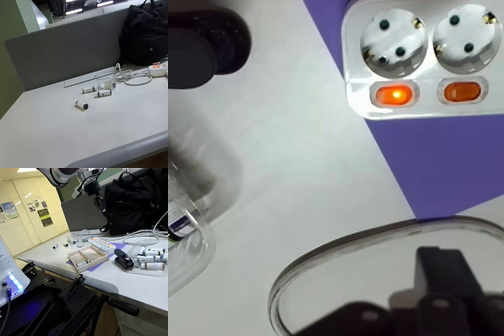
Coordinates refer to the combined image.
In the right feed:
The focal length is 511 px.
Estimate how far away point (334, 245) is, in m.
0.42
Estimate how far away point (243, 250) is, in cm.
42.4
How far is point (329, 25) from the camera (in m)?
0.33
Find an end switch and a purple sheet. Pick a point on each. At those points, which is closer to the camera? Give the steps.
End switch: pixel (394, 95), depth ≈ 31.5 cm
Purple sheet: pixel (452, 154), depth ≈ 37.5 cm
Compare the depths: 31.5 < 37.5
Closer: end switch
